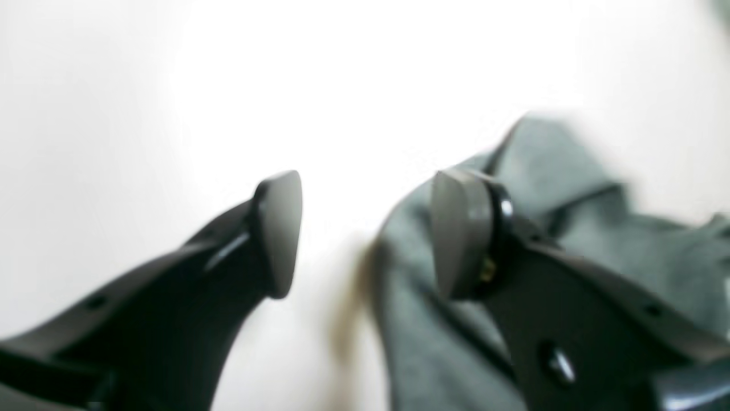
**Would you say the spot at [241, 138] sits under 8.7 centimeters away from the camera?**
no

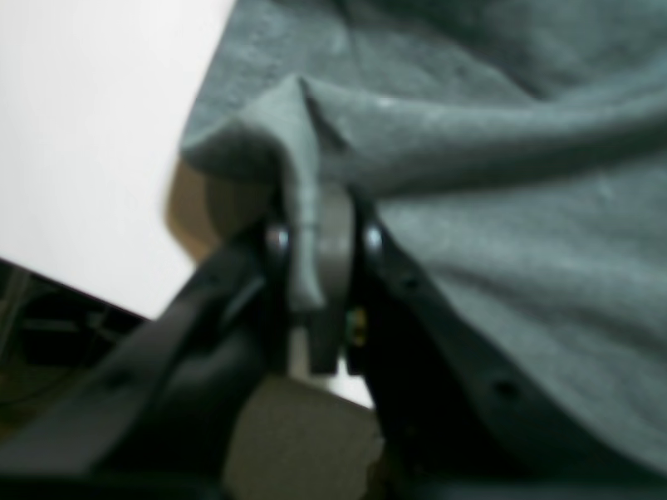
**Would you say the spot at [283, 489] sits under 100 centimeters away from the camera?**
yes

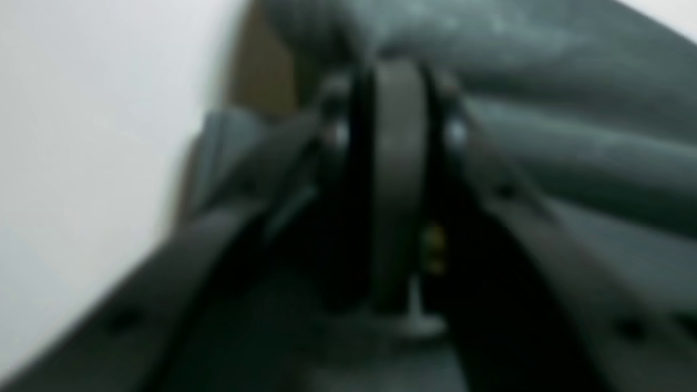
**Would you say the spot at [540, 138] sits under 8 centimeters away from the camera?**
no

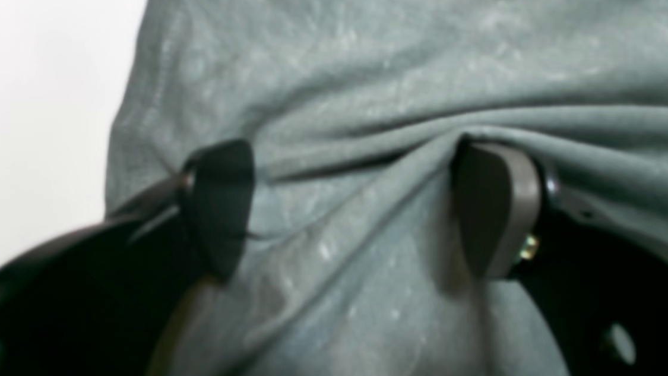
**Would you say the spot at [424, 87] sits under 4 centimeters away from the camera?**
no

